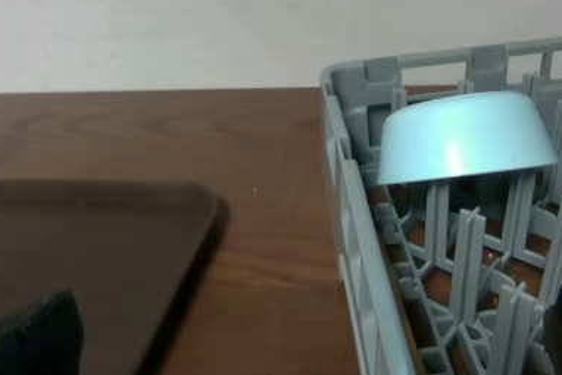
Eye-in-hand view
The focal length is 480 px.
**Do you know how far the fingertips are from the large brown serving tray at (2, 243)? (Unit: centimeters) Just the number.**
41.1

**how to center the jaws on the grey lattice plastic rack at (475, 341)? left or right, up or down, how much
(Unit: centimeters) Just the number. Count right and up as positive.**
(9.7, -14.1)

**How far must I push the gripper forward so the fingertips line up with the grey lattice plastic rack? (Unit: centimeters) Just the number.**
13.3

